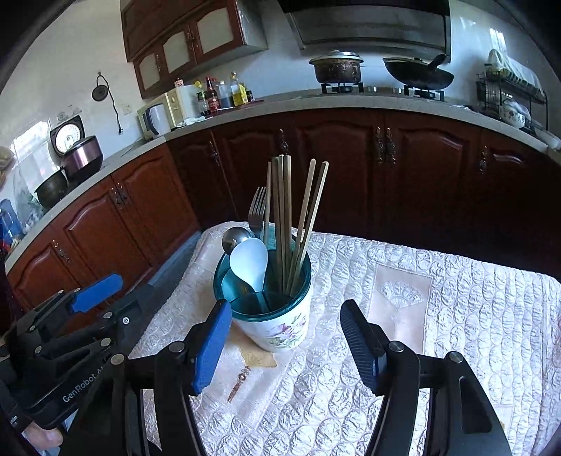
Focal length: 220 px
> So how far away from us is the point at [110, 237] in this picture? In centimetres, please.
86.9 centimetres
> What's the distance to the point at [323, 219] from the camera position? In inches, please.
40.8 inches
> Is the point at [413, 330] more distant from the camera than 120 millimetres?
yes
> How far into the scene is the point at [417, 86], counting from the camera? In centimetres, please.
61.1 centimetres
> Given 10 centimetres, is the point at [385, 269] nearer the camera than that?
no
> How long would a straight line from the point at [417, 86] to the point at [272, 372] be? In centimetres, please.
113.5 centimetres
